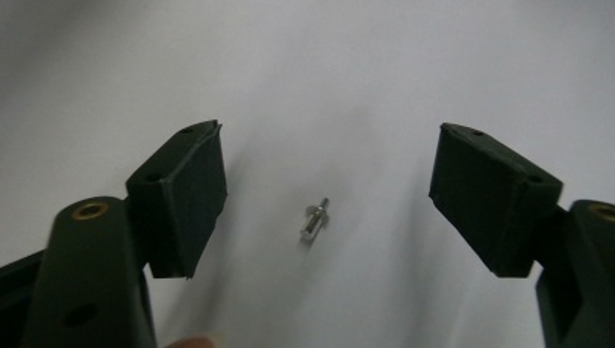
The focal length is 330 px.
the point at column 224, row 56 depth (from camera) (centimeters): 12.8
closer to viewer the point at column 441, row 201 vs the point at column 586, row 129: point at column 441, row 201
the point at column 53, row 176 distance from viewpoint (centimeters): 11.2
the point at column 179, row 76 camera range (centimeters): 12.4
